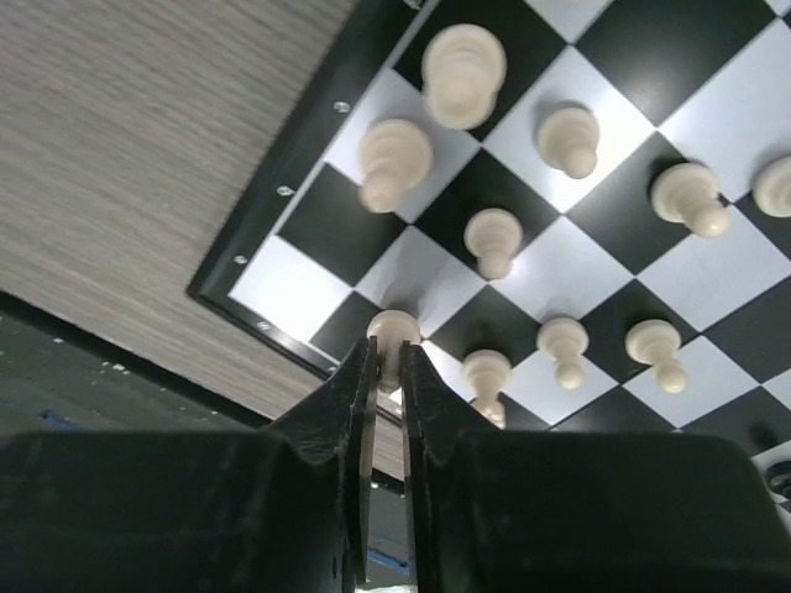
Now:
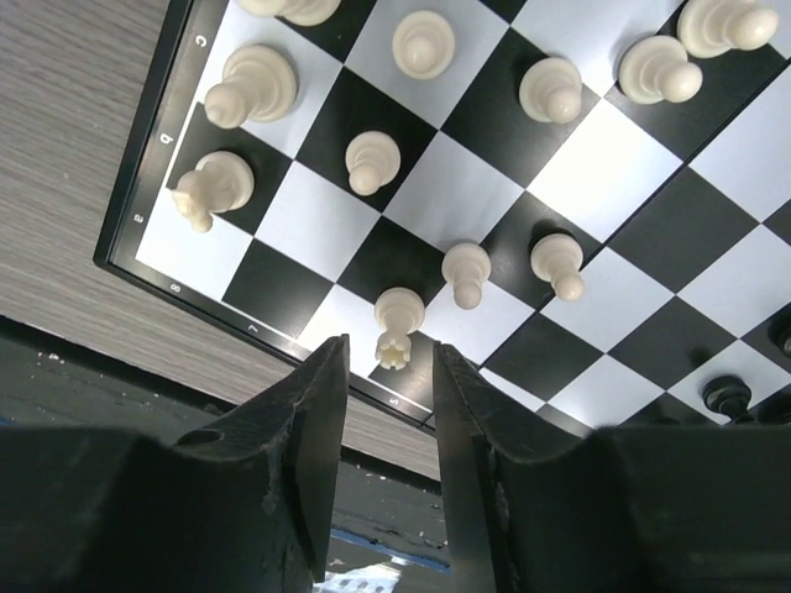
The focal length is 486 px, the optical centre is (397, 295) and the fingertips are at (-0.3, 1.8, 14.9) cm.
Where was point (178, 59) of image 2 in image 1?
[310, 119]
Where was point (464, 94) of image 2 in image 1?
[596, 186]
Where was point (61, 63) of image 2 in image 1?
[182, 102]
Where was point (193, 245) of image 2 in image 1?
[290, 289]
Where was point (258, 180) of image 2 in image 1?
[369, 239]
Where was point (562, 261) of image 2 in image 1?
[664, 349]
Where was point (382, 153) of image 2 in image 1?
[508, 235]
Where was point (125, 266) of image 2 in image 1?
[216, 300]
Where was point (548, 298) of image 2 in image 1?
[633, 374]
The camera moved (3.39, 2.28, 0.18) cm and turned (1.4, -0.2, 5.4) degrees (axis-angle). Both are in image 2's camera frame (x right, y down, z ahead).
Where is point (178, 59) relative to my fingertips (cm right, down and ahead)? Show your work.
Same point in image 1: (310, 119)
Lens distortion: small
With the camera's turn undone = (310, 119) rotated by (-1.4, 0.2, -5.4) degrees = (297, 141)
Disparity in x = 297 - 178 = 119 px
Pixels from centre = 297 - 397 = -100 px
Depth = (focal length × move right - pixels from centre × move ahead) / disparity = (486 × 3.39 - (-100) × 0.18) / 119 = (1647.54 - (-18)) / 119 = 1665.54 / 119 = 14.0 cm
Right of the camera = (x - centre x) × depth / focal length = (178 - 397) × 14.0 / 486 = -6.3 cm
Down from the camera = (y - centre y) × depth / focal length = (59 - 295) × 14.0 / 486 = -6.8 cm
Offset = (right, down, depth) - fingertips = (-6.3, -6.8, 14.0) - (-0.3, 1.8, 14.9) = (-6.0, -8.6, -0.9) cm
Between the fingers? no
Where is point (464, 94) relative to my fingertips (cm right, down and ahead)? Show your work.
Same point in image 1: (596, 186)
Lens distortion: small
With the camera's turn undone = (596, 186) rotated by (-1.4, 0.2, -5.4) degrees = (586, 180)
Disparity in x = 586 - 464 = 122 px
Pixels from centre = 586 - 397 = 189 px
Depth = (focal length × move right - pixels from centre × move ahead) / disparity = (486 × 3.39 - 189 × 0.18) / 122 = (1647.54 - 34.02) / 122 = 1613.52 / 122 = 13.2 cm
Right of the camera = (x - centre x) × depth / focal length = (464 - 397) × 13.2 / 486 = 1.8 cm
Down from the camera = (y - centre y) × depth / focal length = (94 - 295) × 13.2 / 486 = -5.5 cm
Offset = (right, down, depth) - fingertips = (1.8, -5.5, 13.2) - (-0.3, 1.8, 14.9) = (2.1, -7.3, -1.7) cm
Between the fingers? no
